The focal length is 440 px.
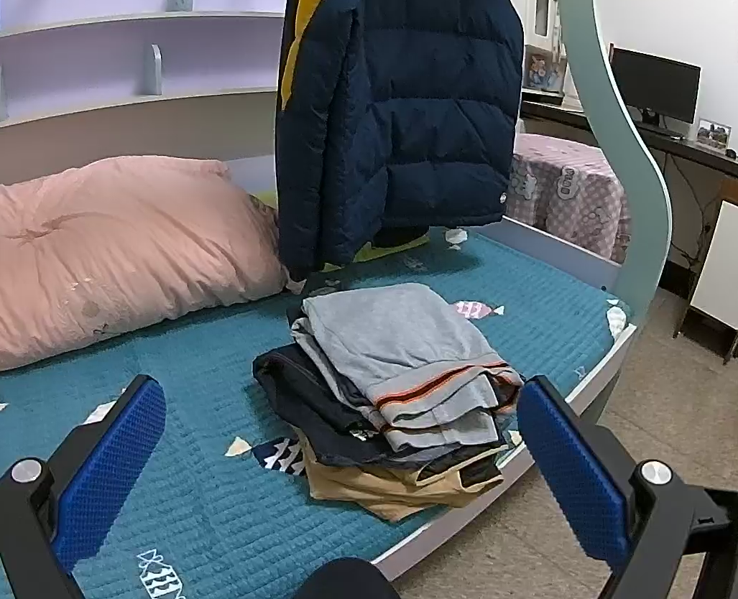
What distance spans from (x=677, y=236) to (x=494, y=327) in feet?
6.35

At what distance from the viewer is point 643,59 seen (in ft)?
5.96

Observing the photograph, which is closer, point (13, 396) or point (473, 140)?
point (13, 396)

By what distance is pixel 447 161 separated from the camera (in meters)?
0.95

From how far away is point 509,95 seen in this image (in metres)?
0.92

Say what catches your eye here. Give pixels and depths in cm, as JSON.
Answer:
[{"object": "navy-and-yellow puffer jacket", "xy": [403, 90], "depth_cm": 83.9}, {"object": "pink duvet", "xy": [65, 255], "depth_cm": 71.7}]

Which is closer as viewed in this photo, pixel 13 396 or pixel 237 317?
pixel 13 396

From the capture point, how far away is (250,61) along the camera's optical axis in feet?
4.27

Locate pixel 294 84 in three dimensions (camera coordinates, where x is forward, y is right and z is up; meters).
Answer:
(0.696, -0.126, 0.370)

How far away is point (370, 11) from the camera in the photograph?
0.70 meters

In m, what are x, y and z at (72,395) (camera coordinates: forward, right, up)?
(0.656, -0.526, -0.185)

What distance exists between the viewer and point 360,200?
2.798 feet

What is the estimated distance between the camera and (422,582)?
824 millimetres

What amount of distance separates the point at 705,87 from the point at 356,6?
2299 mm

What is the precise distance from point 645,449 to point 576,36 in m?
1.21

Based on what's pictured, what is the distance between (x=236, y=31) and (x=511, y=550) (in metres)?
1.69

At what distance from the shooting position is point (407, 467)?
0.53m
